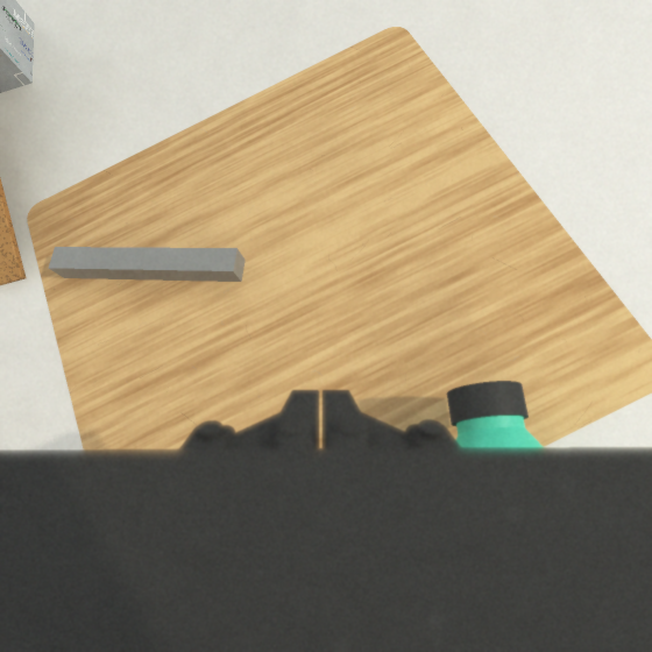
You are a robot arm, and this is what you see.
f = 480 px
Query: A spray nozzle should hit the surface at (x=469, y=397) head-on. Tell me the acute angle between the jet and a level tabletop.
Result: 58°.
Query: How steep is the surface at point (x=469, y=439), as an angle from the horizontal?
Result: 53°.
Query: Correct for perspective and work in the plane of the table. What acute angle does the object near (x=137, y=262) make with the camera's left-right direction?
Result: 6°.
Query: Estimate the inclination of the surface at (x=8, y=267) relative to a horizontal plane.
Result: 22°.
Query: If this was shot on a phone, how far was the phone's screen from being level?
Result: 22°.
